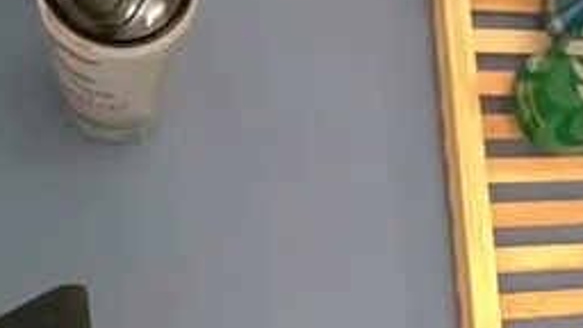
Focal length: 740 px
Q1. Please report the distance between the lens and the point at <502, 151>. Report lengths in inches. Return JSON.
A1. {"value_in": 17.5}

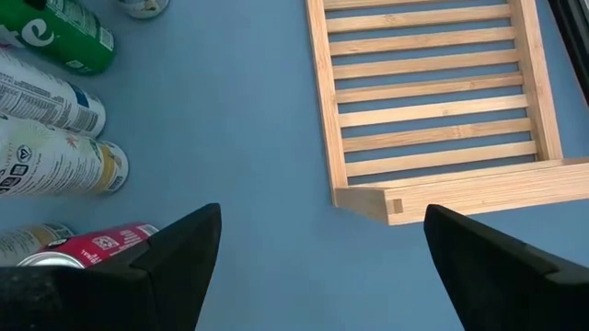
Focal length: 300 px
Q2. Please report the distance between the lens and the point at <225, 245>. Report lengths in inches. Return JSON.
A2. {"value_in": 12.2}

